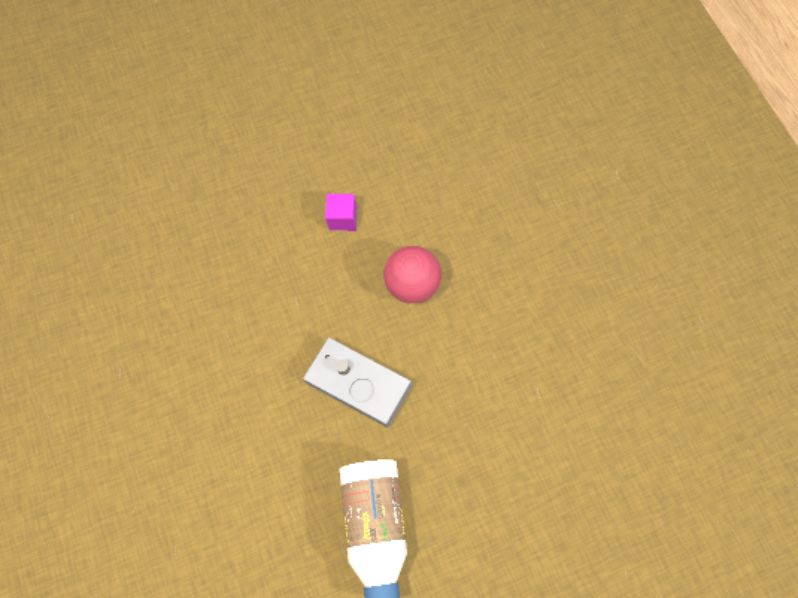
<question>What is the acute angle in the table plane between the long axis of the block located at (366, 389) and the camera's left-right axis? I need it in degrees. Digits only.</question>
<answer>30</answer>
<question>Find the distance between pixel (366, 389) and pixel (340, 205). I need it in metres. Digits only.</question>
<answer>0.19</answer>
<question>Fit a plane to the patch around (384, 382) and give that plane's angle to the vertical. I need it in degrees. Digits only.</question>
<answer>90</answer>
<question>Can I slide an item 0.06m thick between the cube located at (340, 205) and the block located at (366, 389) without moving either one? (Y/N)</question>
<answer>Y</answer>
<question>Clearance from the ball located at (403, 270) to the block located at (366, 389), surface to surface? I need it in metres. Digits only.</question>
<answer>0.06</answer>
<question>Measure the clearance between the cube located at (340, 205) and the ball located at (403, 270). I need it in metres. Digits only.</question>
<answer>0.06</answer>
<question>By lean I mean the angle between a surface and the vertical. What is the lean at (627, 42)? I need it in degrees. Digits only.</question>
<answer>90</answer>
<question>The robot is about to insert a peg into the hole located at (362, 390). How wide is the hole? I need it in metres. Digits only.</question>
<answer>0.02</answer>
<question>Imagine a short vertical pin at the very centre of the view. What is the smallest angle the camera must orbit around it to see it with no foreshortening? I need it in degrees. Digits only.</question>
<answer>69</answer>
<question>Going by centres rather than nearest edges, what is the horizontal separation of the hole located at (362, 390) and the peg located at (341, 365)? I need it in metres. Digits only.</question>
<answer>0.03</answer>
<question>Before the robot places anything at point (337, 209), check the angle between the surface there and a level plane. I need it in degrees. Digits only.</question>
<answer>0</answer>
